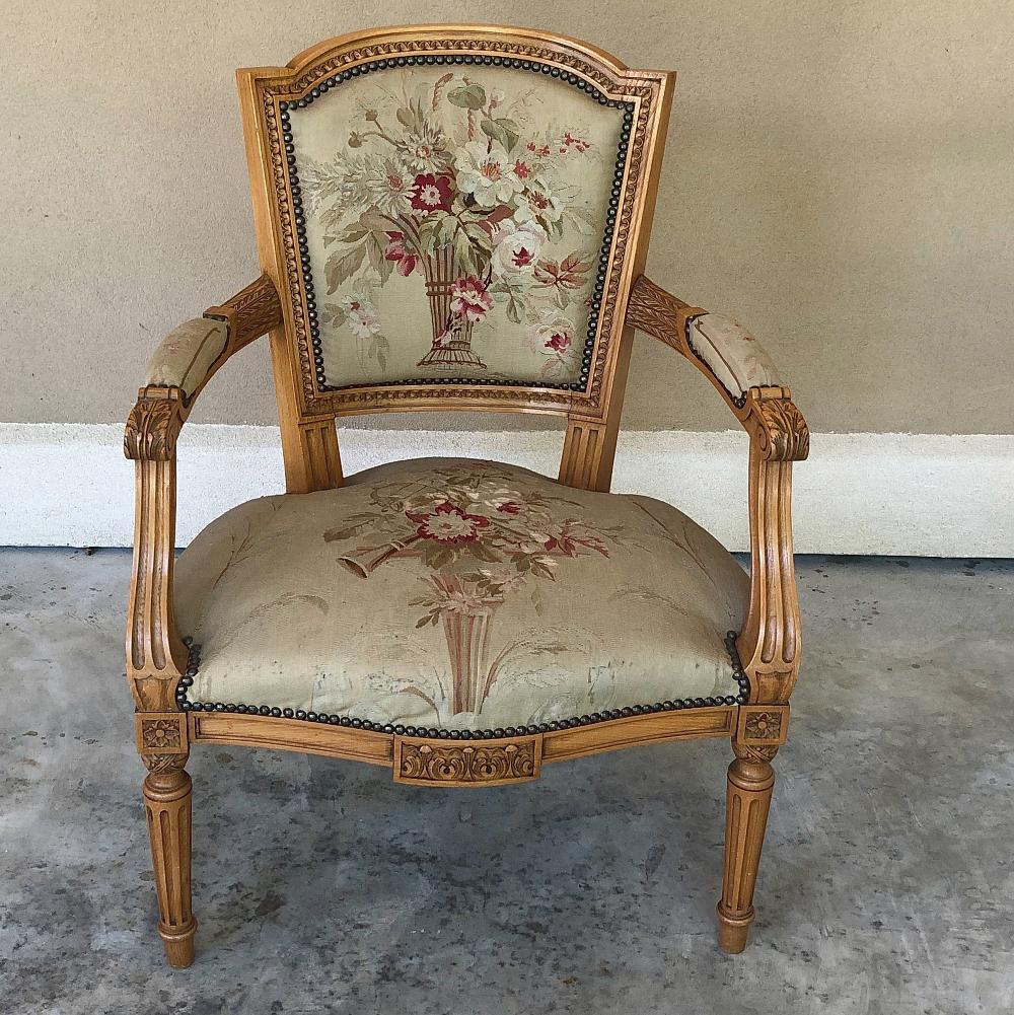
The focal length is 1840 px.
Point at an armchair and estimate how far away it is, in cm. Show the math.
Position in the image: (458, 559)
Edges: (458, 25), (458, 786)
Span in the image = 786 − 25 = 761 px
Actual span ≈ 74.2 cm
Depth = focal length × actual span / span in the image = 1840 × 74.2 / 761 = 179.4 cm
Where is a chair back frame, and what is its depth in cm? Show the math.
Position in the image: (447, 393)
Edges: (338, 483), (492, 28)
Span in the image = √((492 − 338)² + (483 − 28)²) = 480 px
Actual span ≈ 50.5 cm
Depth = focal length × actual span / span in the image = 1840 × 50.5 / 480 = 193.6 cm
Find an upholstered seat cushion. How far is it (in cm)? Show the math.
Position in the image: (459, 601)
Edges: (175, 597), (744, 605)
Span in the image = √((744 − 175)² + (605 − 597)²) = 569 px
Actual span ≈ 51.9 cm
Depth = focal length × actual span / span in the image = 1840 × 51.9 / 569 = 167.8 cm
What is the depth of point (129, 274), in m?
2.49
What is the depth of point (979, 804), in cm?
205.7
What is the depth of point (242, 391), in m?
2.56
